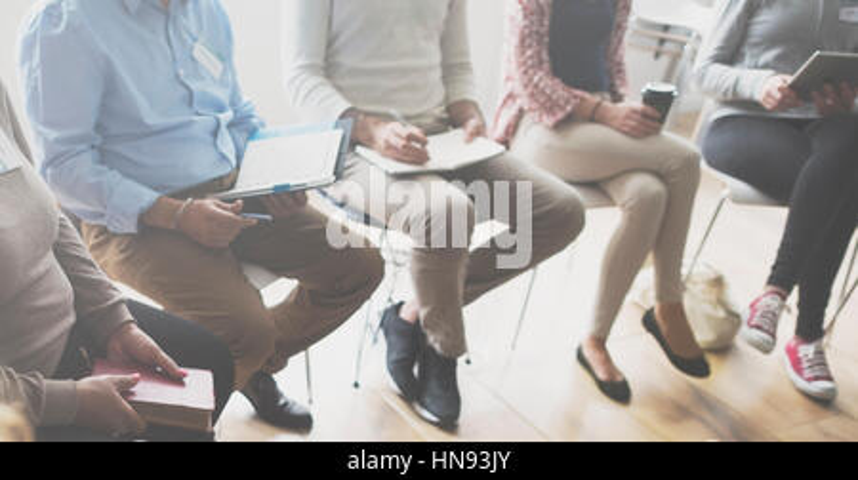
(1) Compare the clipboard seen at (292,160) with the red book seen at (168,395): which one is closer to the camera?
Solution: The red book.
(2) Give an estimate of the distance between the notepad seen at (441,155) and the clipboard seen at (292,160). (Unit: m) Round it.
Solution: About 0.4m.
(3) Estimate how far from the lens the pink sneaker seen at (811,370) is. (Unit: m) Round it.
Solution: About 2.2m.
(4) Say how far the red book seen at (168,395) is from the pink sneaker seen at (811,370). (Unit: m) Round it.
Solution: About 1.5m.
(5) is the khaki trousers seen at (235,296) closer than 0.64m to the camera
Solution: No.
